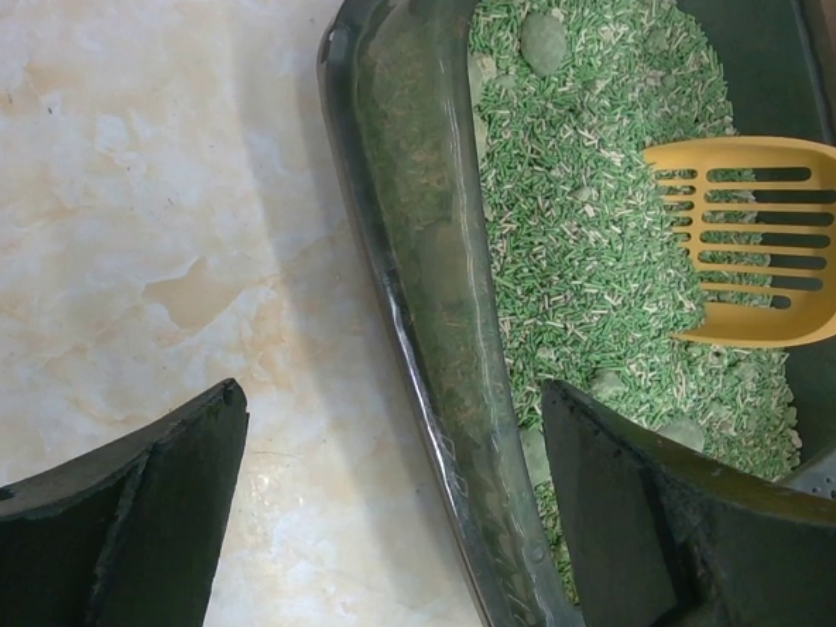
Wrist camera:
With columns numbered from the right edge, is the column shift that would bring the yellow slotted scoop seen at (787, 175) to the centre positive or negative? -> positive
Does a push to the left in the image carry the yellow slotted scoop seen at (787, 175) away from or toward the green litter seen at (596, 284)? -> toward
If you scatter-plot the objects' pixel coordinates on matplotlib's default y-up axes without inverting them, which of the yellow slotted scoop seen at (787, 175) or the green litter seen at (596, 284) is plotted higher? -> the green litter
